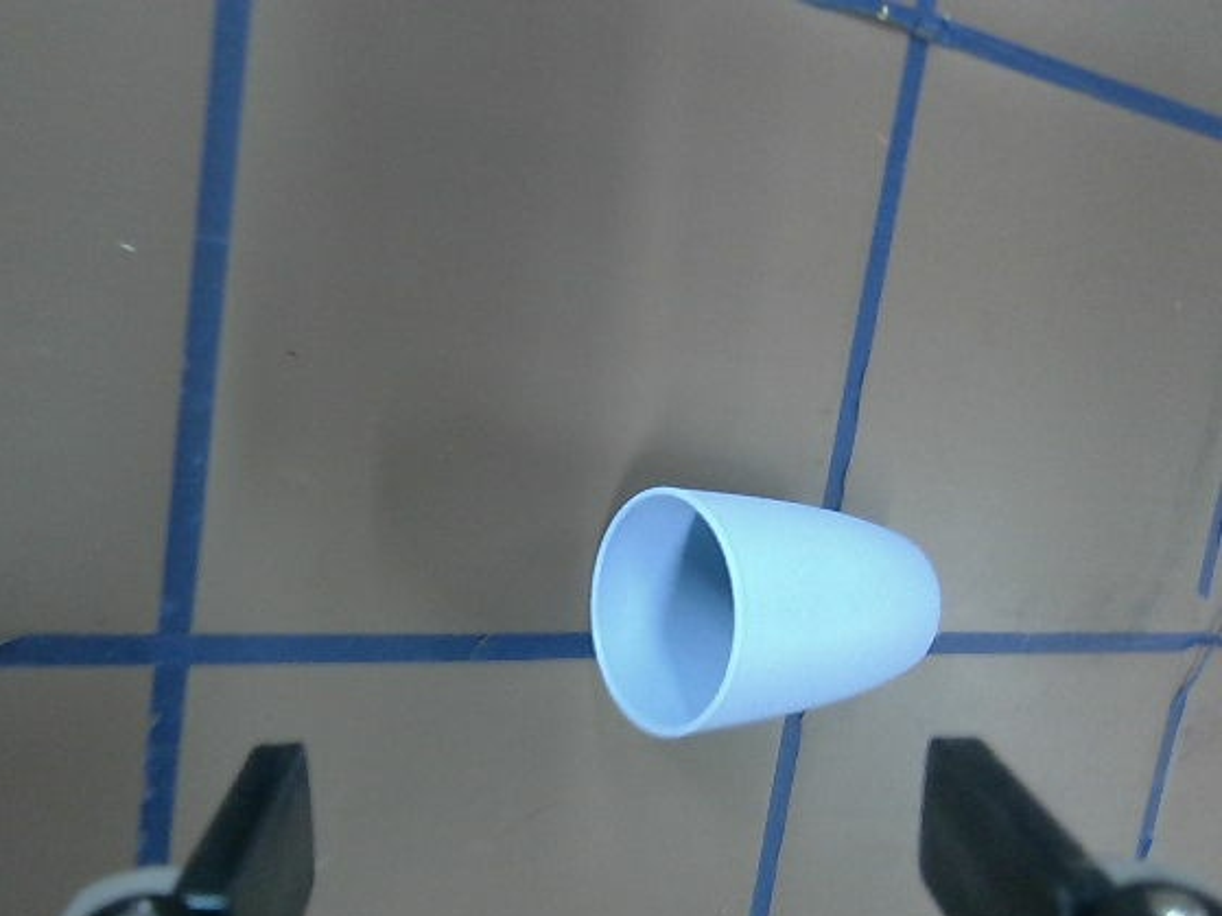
The breadth of the cup is about 7.0cm.
Measured end to end, the cup is approximately 12.1cm.
Looking through the camera, the cup is about 29.7cm away.
